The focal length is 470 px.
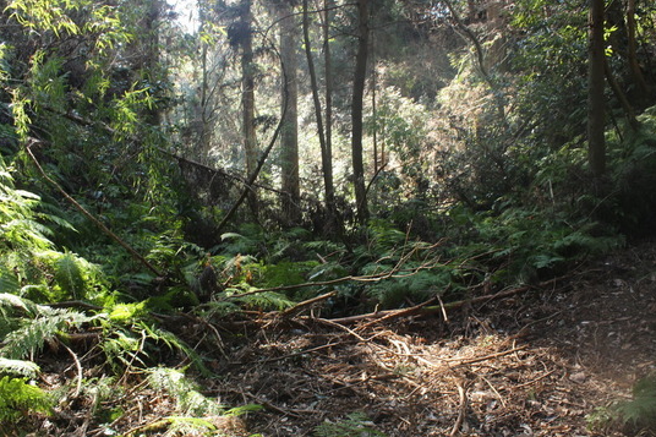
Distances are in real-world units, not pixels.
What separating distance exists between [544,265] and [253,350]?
293 centimetres

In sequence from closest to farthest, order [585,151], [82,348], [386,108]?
[82,348]
[585,151]
[386,108]

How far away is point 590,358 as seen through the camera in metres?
3.41

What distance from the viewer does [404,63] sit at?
20469 mm

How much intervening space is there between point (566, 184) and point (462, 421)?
4.45 metres

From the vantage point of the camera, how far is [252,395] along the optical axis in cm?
314

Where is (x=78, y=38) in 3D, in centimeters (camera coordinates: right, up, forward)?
(-391, 282, 734)

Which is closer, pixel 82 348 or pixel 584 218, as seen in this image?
pixel 82 348

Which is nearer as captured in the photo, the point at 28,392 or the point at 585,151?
the point at 28,392

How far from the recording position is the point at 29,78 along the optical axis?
189 inches

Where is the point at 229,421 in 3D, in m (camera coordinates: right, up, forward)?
(-0.54, -1.12, 2.59)

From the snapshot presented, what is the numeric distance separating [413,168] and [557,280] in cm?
797

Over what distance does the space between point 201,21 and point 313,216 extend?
1156cm

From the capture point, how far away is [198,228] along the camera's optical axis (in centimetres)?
718

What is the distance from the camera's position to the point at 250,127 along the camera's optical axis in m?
16.8

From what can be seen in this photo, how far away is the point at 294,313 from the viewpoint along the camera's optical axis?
4.54m

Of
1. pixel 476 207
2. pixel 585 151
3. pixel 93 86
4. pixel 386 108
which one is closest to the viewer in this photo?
pixel 93 86

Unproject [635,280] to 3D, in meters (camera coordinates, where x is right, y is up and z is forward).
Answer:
(2.80, -0.57, 4.40)

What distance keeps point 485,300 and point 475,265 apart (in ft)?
2.57

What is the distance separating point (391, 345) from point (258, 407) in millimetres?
1644

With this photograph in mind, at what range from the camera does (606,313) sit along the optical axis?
13.1ft

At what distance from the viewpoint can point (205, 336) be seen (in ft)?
13.1

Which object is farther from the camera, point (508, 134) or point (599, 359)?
point (508, 134)
